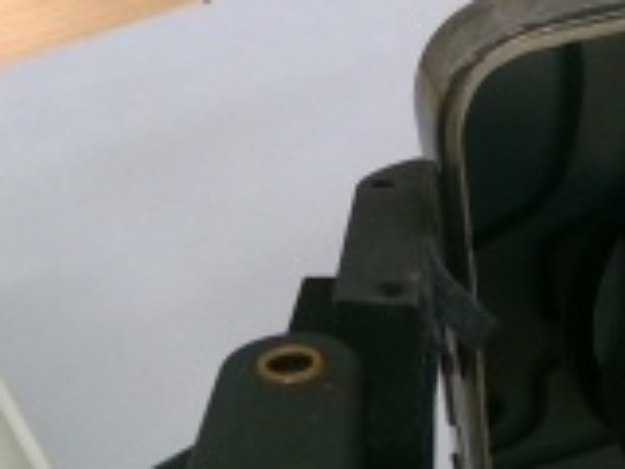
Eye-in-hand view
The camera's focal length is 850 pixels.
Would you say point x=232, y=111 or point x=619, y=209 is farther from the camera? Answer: Point x=232, y=111
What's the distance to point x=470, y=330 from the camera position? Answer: 92mm
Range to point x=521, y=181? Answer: 88mm
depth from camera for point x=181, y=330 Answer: 318mm
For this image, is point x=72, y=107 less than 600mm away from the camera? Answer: Yes
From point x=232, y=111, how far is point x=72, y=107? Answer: 65mm
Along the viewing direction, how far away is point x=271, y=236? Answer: 346mm
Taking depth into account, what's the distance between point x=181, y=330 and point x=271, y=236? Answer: 54mm
